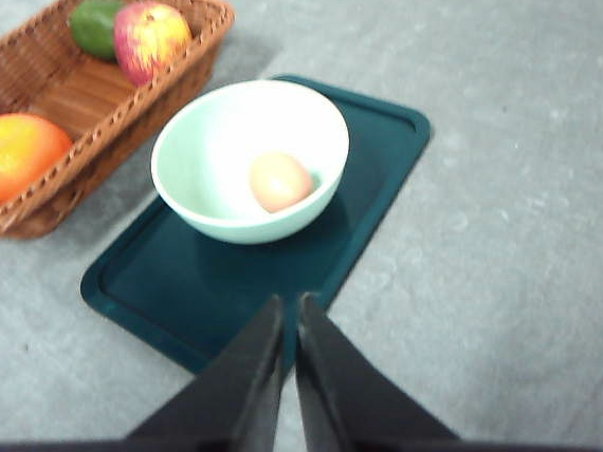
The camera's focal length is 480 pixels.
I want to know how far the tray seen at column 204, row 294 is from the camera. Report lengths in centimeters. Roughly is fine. Roughly 32 cm
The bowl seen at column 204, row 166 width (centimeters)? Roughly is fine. Roughly 13 cm
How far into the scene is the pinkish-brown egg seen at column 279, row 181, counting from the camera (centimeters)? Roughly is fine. Roughly 34 cm
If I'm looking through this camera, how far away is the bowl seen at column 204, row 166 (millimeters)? Roughly 359 mm
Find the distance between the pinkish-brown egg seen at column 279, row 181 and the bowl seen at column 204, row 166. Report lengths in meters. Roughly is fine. Roughly 0.06 m
